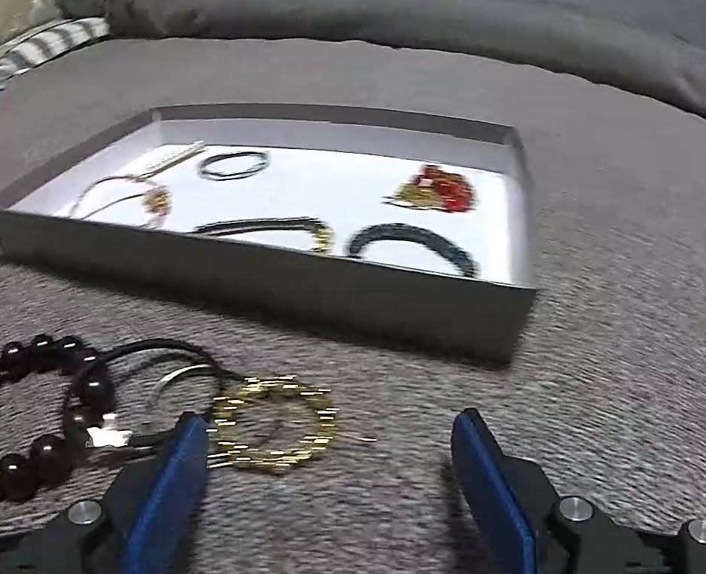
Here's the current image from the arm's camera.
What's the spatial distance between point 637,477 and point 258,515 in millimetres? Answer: ~120 mm.
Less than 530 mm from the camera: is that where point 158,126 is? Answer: Yes.
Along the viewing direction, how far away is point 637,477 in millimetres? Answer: ~121 mm.
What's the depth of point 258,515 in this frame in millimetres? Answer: ~117 mm.
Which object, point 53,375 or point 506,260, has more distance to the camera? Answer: Point 506,260.
